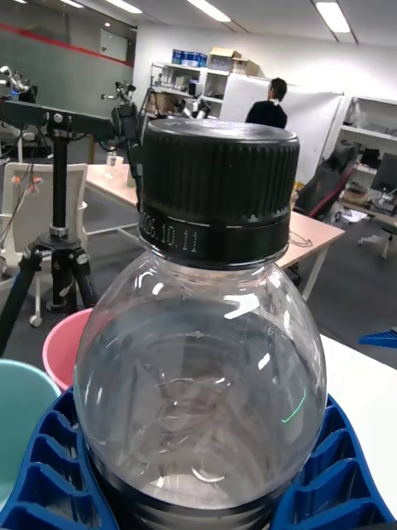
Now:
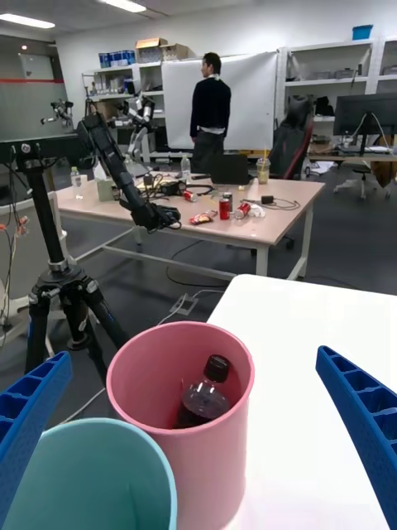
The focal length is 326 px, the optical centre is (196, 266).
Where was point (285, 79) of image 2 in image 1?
[343, 122]
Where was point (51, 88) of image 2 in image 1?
[120, 68]
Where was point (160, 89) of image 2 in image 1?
[221, 98]
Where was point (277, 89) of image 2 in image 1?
[332, 129]
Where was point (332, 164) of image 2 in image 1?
[365, 216]
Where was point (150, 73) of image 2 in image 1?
[215, 80]
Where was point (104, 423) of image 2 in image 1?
[28, 369]
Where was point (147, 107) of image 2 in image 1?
[202, 111]
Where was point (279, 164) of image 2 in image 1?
[308, 200]
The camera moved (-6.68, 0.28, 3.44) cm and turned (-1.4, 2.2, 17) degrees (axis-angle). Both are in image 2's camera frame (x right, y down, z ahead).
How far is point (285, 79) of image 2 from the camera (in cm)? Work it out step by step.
Same point in image 1: (343, 122)
Lens distortion: small
Corrected for the turn = (343, 122) rotated by (1.4, -2.2, -17) degrees = (281, 80)
Shift in x = 281 - 285 = -4 px, too small to triangulate
Depth by eye ≈ 560.9 cm
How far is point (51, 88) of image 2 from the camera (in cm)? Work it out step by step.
Same point in image 1: (120, 68)
Lens distortion: small
Corrected for the turn = (120, 68) rotated by (1.4, -2.2, -17) degrees = (48, 88)
Shift in x = 48 - 51 = -3 px, too small to triangulate
Depth by eye ≈ 698.8 cm
